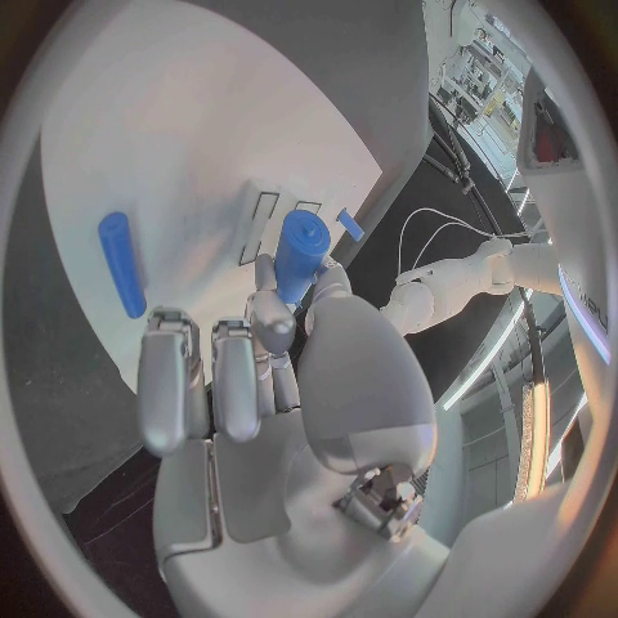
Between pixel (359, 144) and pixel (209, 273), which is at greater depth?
That's pixel (359, 144).

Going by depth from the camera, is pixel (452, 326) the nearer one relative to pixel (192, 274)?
no

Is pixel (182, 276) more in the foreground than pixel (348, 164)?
yes

